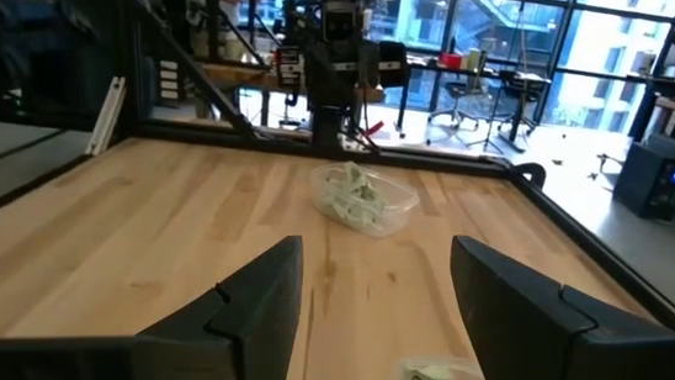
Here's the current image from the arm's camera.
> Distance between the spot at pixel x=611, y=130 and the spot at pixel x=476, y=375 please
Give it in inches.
approximately 190.3 in
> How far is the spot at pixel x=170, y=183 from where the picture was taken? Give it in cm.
approximately 57.7 cm
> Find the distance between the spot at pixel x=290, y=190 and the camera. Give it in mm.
approximately 603 mm
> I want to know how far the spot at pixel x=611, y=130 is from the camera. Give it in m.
approximately 4.167 m
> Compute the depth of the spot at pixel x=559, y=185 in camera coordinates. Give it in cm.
approximately 332.5 cm
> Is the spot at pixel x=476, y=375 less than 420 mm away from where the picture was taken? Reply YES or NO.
YES
